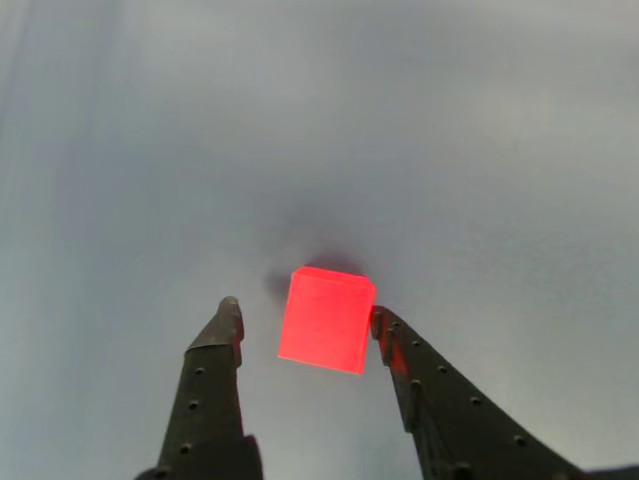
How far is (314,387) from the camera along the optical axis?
6.02 inches

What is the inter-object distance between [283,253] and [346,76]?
99 mm

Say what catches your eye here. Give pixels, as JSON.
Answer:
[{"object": "small red cube", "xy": [325, 320]}]

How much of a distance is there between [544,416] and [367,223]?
138mm

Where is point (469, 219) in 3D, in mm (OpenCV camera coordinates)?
(79, -11, 149)

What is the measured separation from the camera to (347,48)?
0.145 m

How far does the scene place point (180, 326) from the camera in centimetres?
15.4

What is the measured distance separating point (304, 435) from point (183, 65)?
204 mm

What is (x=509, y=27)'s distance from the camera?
5.60 inches

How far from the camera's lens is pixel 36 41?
0.480ft

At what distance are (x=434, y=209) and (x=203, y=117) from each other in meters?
0.132

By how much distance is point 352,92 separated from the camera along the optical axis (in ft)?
0.480

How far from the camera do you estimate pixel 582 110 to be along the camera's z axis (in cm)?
14.5

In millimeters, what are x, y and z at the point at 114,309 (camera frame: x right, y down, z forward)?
(-109, 37, 154)

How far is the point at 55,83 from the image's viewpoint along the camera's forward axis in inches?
5.84
